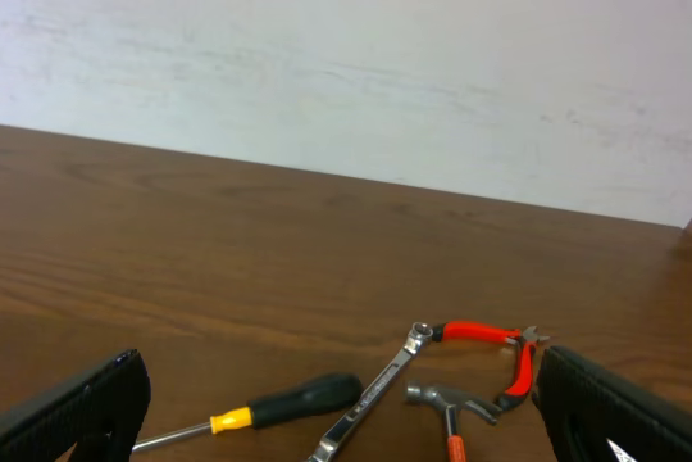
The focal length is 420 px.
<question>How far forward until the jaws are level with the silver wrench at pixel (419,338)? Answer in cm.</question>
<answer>20 cm forward.</answer>
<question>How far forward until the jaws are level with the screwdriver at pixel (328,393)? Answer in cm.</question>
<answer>13 cm forward.</answer>
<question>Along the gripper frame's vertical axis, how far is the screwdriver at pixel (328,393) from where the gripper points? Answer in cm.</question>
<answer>Go 14 cm down.</answer>
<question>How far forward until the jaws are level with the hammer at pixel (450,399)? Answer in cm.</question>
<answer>14 cm forward.</answer>
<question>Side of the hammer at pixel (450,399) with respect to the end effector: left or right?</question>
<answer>Right.</answer>
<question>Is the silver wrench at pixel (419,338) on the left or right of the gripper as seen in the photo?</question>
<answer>Looks like right.</answer>
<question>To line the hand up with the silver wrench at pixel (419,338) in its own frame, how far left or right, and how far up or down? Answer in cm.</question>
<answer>Move 7 cm right and 15 cm down.</answer>
